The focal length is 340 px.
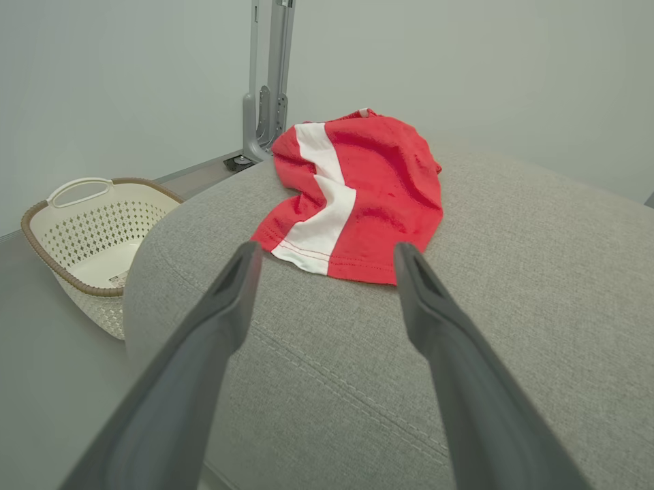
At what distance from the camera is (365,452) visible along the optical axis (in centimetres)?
18.7

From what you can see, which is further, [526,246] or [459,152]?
[459,152]

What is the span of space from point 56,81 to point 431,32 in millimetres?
695

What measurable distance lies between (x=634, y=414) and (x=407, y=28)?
74.6 cm

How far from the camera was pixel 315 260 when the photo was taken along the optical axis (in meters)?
0.247

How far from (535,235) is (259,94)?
0.811 meters

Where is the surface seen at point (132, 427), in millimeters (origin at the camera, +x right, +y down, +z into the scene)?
(-34, 32, 56)

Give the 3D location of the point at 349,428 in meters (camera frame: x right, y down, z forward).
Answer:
(0.013, 0.104, 0.191)

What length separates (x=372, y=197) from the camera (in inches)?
10.91

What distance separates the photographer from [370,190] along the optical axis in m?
0.294

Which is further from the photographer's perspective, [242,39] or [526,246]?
[242,39]

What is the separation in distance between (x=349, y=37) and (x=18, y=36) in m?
0.617

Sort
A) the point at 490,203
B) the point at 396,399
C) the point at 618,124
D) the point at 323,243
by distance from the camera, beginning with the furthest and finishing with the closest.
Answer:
the point at 618,124, the point at 490,203, the point at 323,243, the point at 396,399

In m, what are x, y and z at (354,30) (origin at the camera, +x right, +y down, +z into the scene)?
(0.064, -0.487, 0.743)

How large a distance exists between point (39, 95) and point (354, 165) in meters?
0.537

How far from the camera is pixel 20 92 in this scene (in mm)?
470

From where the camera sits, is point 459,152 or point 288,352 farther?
point 459,152

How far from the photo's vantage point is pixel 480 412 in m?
0.064

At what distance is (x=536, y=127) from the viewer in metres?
0.682

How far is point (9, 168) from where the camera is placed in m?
0.506

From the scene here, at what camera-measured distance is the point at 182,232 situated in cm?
28.8

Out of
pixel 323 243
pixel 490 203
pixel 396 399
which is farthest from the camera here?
pixel 490 203

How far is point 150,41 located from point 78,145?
236 mm
